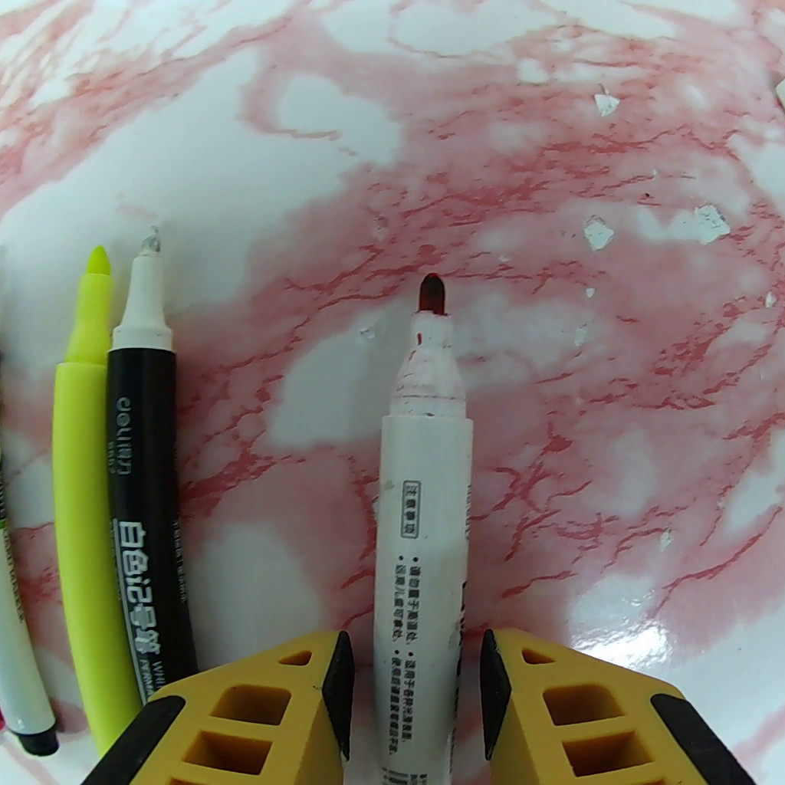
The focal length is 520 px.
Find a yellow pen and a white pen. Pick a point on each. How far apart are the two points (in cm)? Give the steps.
Yellow pen: pixel (82, 524), depth: about 8.2 cm
White pen: pixel (426, 431), depth: about 8.2 cm
Difference across the image: about 6.9 cm
Depth difference = 8.2 - 8.2 = 0.0 cm
Straight-line distance = sqrt(difference across the image^2 + depth difference^2) = sqrt(6.9^2 + 0.0^2) = 6.9 cm
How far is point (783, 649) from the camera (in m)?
0.090
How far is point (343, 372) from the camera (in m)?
0.098
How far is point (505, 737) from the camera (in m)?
0.067
